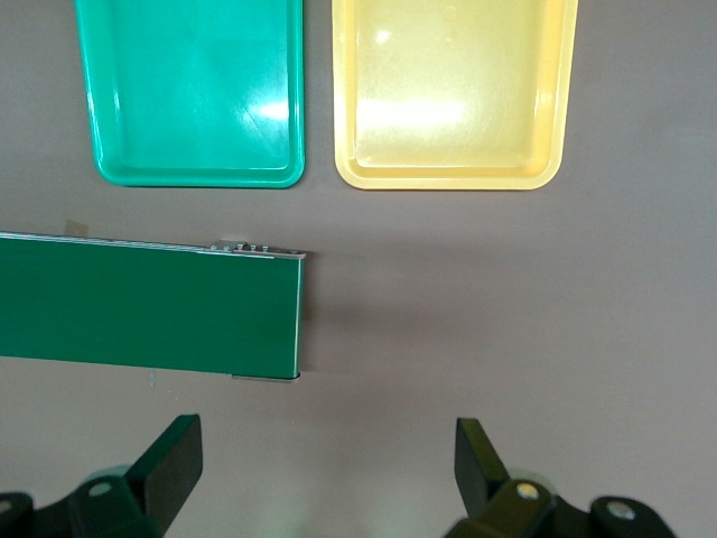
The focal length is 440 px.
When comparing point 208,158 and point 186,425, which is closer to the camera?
point 186,425

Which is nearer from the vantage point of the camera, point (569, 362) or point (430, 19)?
point (430, 19)

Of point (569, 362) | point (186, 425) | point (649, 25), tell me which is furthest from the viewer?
point (569, 362)

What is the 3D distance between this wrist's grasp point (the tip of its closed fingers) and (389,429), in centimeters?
48.2

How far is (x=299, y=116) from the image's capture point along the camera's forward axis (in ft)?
1.656

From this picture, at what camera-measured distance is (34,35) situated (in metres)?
0.506

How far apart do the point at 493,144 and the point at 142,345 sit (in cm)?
48.9

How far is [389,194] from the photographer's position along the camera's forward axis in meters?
0.539

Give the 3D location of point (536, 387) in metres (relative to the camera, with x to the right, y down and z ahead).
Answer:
(0.241, 0.160, 0.594)

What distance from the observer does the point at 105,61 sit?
50.7cm

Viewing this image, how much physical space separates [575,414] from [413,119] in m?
0.457

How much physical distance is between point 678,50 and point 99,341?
760mm

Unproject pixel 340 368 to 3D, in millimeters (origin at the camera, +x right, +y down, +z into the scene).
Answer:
(-29, 133, 593)

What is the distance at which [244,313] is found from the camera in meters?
0.509

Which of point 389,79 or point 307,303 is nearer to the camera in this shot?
point 389,79

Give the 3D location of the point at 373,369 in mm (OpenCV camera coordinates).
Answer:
(17, 135, 593)

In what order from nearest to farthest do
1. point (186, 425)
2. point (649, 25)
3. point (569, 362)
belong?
1. point (186, 425)
2. point (649, 25)
3. point (569, 362)

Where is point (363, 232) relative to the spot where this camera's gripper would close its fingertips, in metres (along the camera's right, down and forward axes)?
(0.014, -0.108, 0.387)

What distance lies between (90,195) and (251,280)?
0.816 ft

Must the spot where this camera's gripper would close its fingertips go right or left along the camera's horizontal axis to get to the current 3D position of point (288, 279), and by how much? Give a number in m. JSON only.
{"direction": "left", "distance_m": 0.073}

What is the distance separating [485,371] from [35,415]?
0.646 m

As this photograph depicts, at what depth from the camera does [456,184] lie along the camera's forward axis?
0.518 metres

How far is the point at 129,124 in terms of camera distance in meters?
0.529

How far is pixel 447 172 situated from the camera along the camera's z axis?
52.9cm

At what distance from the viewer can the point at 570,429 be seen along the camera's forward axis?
60.8 cm

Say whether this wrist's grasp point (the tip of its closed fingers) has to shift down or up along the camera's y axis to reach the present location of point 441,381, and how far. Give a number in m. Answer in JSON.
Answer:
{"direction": "down", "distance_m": 0.093}

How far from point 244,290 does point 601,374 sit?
48.6 centimetres
